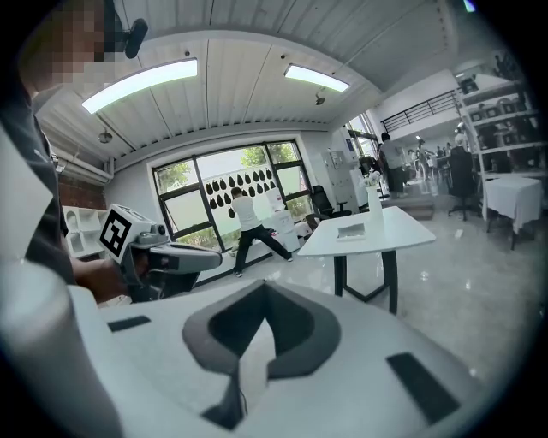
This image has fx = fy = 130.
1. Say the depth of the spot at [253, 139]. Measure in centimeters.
Estimated at 261.9 centimeters.
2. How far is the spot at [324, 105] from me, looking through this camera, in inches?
90.8 inches or so.
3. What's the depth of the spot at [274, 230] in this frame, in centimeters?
287.5 centimeters.
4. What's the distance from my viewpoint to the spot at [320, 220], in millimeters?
The spot at [320, 220] sits about 2511 millimeters away.
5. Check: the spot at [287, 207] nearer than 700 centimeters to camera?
yes
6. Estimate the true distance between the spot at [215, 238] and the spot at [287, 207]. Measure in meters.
approx 1.818 meters
